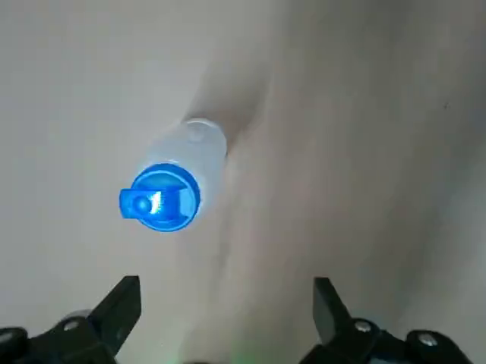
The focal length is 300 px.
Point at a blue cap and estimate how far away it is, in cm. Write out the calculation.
Position in the image: (162, 199)
Opposite edges: (132, 184), (198, 210)
Apparent size = sqrt((198 - 132)**2 + (210 - 184)**2) = 71 px
Real size ~ 6.2 cm
Distance = focal length * real size / apparent size = 300 * 6.2 / 71 = 26.2 cm
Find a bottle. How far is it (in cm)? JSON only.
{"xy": [178, 183], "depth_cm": 25.8}
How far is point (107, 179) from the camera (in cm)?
50.5
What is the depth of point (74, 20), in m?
0.425
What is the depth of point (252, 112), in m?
0.473
